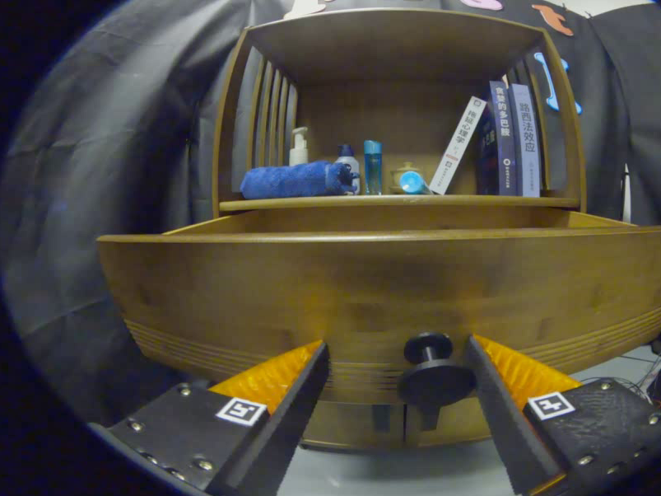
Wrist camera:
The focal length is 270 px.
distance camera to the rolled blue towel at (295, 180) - 39.9 centimeters.
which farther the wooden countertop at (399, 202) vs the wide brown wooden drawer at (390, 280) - The wooden countertop.
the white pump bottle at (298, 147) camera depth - 58.3 centimeters.
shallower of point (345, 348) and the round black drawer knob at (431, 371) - The round black drawer knob at (431, 371).
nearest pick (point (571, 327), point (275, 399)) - Point (275, 399).
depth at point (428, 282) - 12.3 centimeters.
